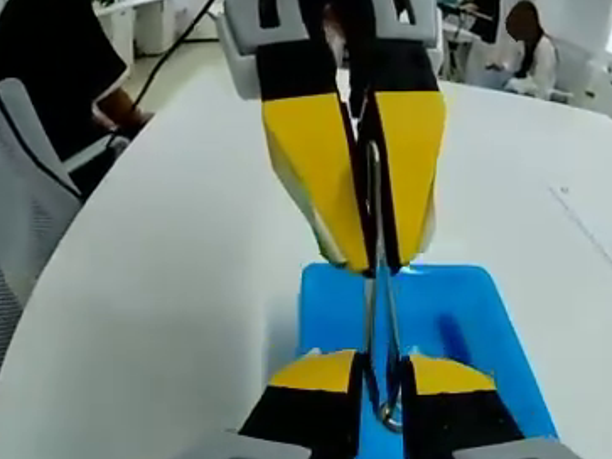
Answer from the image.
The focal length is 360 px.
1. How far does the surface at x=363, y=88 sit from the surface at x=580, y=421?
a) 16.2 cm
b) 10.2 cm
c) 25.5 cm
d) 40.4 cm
c)
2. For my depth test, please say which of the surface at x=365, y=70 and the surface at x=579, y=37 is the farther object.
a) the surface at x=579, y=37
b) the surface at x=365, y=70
a)
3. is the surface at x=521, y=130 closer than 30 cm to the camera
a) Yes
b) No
b)
